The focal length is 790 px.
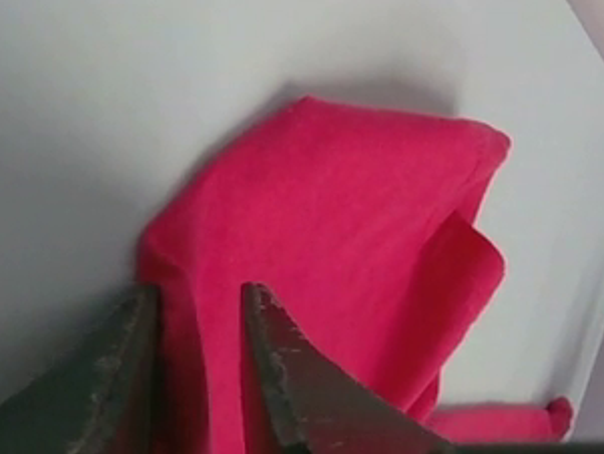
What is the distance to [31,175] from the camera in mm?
119

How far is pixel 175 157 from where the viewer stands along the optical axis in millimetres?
148

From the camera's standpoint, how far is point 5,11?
0.11 m

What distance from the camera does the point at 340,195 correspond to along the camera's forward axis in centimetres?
19.2

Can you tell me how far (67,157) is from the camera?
0.12 m

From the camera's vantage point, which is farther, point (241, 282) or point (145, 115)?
point (241, 282)

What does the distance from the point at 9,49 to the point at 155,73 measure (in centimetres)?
3.3

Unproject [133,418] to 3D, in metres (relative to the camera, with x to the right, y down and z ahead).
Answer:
(-0.018, 0.021, 0.084)

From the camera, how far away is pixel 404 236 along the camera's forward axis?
0.23m

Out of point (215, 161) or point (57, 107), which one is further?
point (215, 161)

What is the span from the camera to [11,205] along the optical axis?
4.62 inches

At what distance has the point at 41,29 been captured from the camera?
11.3 centimetres

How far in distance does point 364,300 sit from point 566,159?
24.2 centimetres

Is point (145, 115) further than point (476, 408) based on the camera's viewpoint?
No

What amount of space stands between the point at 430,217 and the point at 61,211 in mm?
135

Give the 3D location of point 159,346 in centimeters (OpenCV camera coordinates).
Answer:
(-2.7, 2.2, 14.6)
